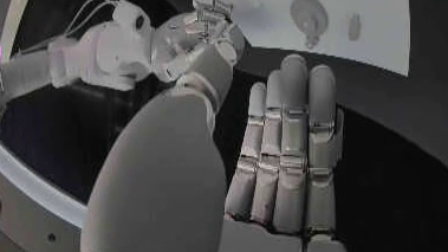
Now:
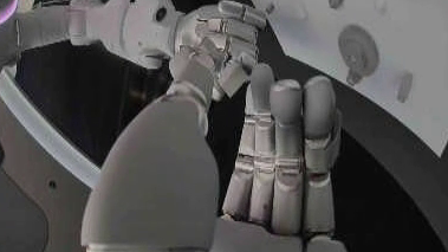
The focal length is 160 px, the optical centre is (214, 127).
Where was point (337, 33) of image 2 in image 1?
[288, 8]
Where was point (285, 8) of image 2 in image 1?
[242, 4]
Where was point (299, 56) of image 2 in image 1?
[264, 42]
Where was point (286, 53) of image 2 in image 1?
[253, 45]
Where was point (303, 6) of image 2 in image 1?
out of view
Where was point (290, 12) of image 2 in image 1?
[246, 5]
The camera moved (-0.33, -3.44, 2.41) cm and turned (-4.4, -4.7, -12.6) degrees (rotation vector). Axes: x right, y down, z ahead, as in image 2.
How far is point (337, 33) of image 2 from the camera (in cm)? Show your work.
Same point in image 1: (288, 8)
Lens distortion: too large to triangulate
Depth by eye ≈ 18.0 cm
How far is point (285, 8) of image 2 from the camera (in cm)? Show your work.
Same point in image 1: (242, 4)
Lens distortion: too large to triangulate
Depth by eye ≈ 24.9 cm
